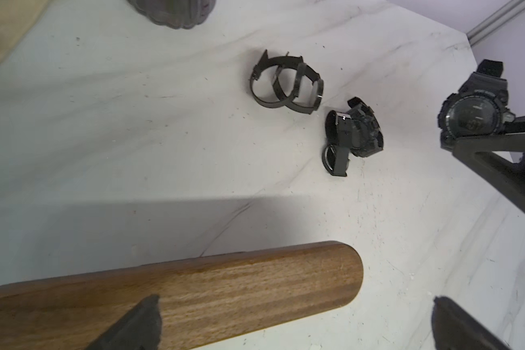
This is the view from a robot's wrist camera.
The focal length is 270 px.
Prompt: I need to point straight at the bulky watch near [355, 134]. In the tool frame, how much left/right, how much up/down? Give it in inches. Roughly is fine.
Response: right: 3 in, down: 2 in

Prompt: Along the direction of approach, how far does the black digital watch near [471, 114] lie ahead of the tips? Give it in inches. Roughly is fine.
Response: 6 in

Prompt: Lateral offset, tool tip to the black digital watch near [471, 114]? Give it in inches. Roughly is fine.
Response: right: 6 in

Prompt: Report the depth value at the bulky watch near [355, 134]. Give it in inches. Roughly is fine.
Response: 15 in

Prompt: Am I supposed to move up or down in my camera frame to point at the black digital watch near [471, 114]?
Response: up

